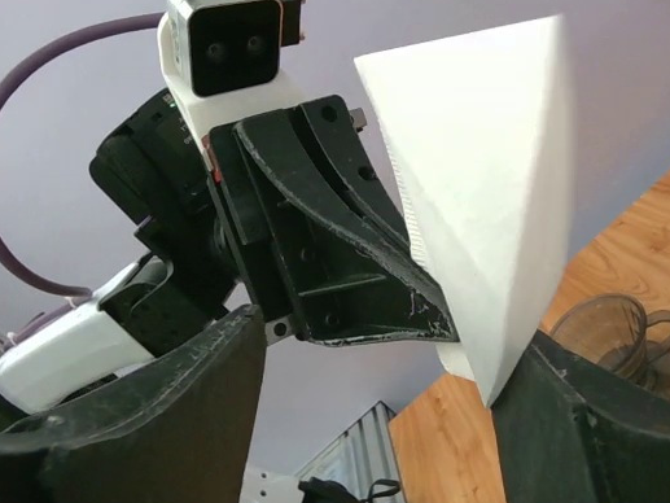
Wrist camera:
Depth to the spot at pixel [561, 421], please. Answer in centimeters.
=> 7.8 cm.
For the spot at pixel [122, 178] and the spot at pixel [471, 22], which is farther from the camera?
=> The spot at pixel [471, 22].
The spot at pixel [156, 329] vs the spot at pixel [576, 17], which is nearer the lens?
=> The spot at pixel [156, 329].
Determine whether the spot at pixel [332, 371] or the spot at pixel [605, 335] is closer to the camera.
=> The spot at pixel [605, 335].
